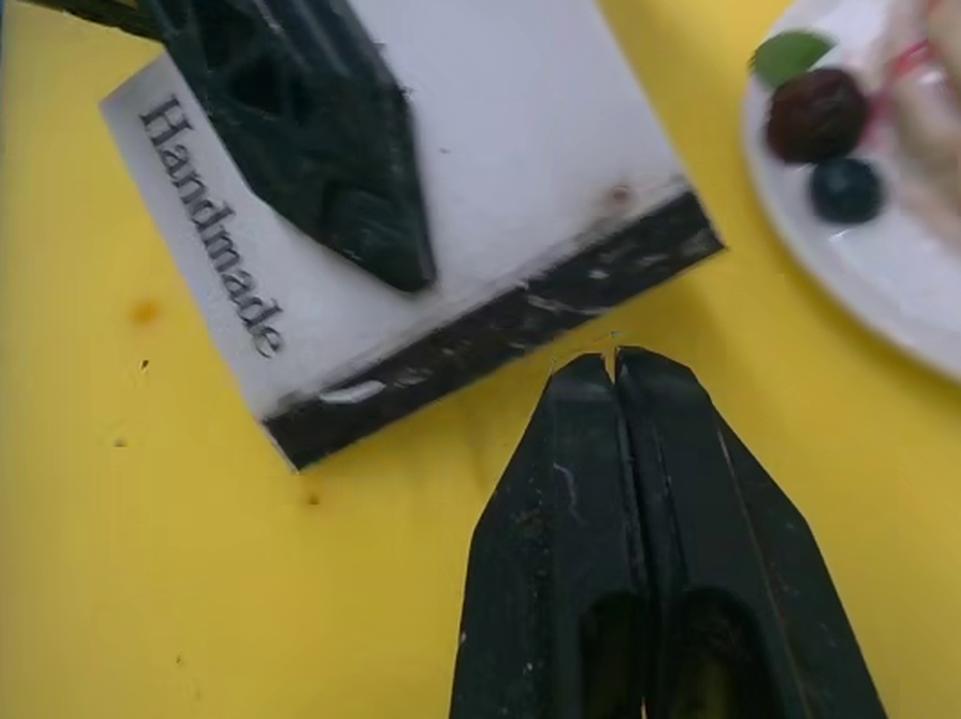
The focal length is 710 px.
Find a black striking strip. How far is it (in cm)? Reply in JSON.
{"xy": [668, 240], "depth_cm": 9.8}
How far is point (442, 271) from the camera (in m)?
0.102
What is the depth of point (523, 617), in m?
0.058
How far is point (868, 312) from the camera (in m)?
0.125
